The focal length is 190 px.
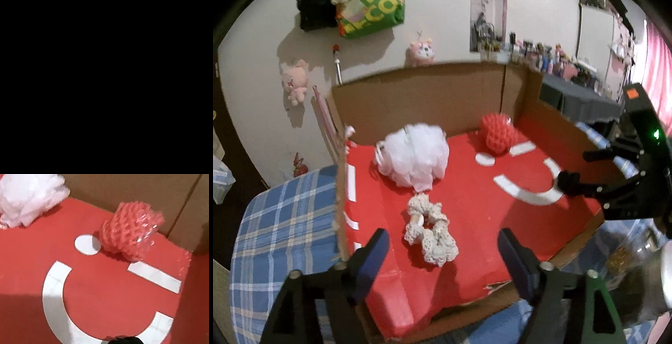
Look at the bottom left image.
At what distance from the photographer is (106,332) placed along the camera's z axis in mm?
163

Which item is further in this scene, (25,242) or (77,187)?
(77,187)

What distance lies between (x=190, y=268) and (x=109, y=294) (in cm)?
11.9

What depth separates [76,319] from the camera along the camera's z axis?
0.17 metres

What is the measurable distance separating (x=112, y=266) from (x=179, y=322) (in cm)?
9.5

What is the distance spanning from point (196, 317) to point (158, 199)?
0.15m

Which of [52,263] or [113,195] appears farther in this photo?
[113,195]

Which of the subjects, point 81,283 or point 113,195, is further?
point 113,195

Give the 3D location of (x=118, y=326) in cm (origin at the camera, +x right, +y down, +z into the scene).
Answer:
(1.3, 6.2, 16.9)

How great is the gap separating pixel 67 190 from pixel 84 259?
96mm

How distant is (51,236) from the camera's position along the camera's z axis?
0.23 m

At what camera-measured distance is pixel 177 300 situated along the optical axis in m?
0.20

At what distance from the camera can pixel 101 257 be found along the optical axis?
0.22 meters

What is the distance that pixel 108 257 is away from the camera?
0.738 ft

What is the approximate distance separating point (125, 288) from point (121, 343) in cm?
7.3

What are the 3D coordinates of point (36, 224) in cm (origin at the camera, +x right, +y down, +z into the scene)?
(-8.9, -4.9, 24.1)

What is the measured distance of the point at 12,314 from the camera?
0.517 ft

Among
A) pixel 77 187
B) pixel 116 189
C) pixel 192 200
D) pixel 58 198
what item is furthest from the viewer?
pixel 77 187

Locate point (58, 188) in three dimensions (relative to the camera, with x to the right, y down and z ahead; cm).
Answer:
(-5.8, -9.0, 22.6)

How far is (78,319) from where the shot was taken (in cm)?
16.7

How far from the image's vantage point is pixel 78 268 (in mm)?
206

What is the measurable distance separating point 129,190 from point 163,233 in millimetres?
78

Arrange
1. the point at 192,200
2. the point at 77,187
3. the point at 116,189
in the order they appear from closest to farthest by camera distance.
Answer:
the point at 192,200, the point at 116,189, the point at 77,187
